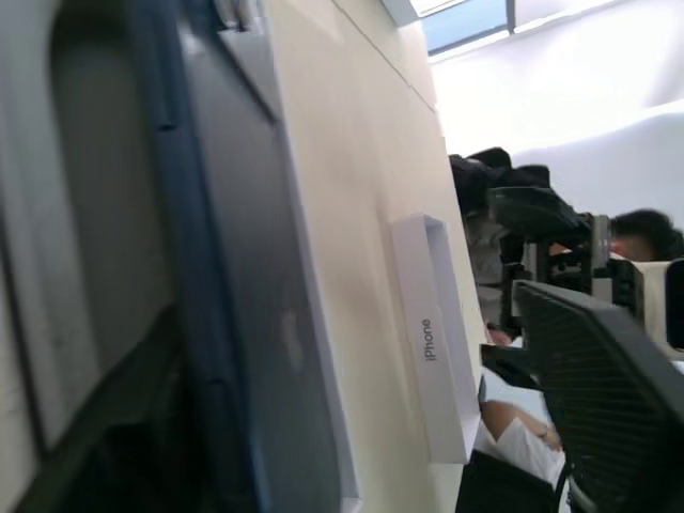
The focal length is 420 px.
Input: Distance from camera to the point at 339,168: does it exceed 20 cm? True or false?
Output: true
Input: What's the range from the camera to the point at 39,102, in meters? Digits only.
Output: 0.073
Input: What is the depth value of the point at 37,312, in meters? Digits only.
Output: 0.069
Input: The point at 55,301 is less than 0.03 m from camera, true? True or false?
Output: false
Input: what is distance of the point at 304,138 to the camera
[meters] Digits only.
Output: 0.202
